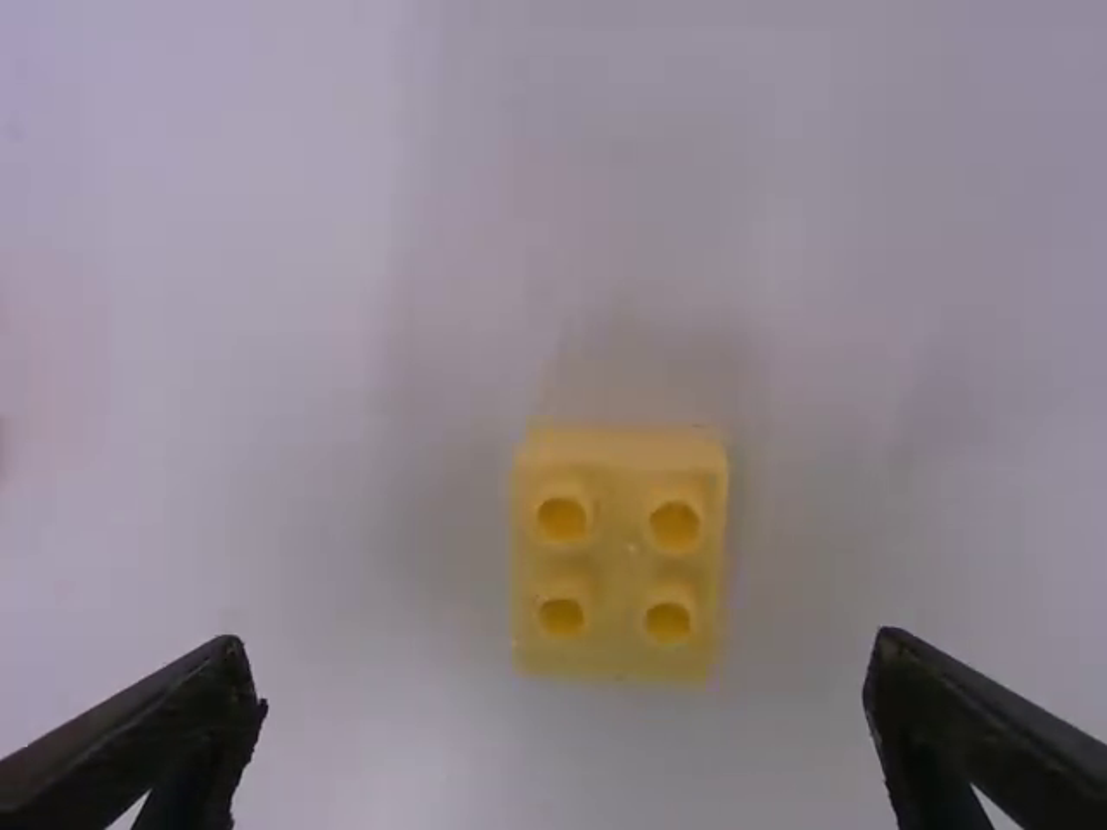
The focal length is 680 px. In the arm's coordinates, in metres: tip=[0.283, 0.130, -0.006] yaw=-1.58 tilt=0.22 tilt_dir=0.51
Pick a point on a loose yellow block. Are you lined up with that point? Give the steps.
Loose yellow block: pixel (620, 555)
Going straight down, the gripper lands at: (567, 636)
Offset right in the image: about 0.008 m
Offset up in the image: about 0.014 m
Image right, in the arm's axes = (cos(yaw), sin(yaw)) = (cos(-1.58), sin(-1.58)) = (-0.009, -1.000)
Image up, in the arm's axes = (-sin(yaw), cos(yaw)) = (1.000, -0.009)
Move = offset right * image right + offset up * image up = 0.008 * (-0.009, -1.000) + 0.014 * (1.000, -0.009) = (0.014, -0.008) m
New position = tip + move = (0.283, 0.130) + (0.014, -0.008) = (0.297, 0.122) m
Distance to move = sqrt(0.014^2 + (-0.008)^2) = 0.016 m
Lined up (within 0.02 m)? 0.016 < 0.02, so yes
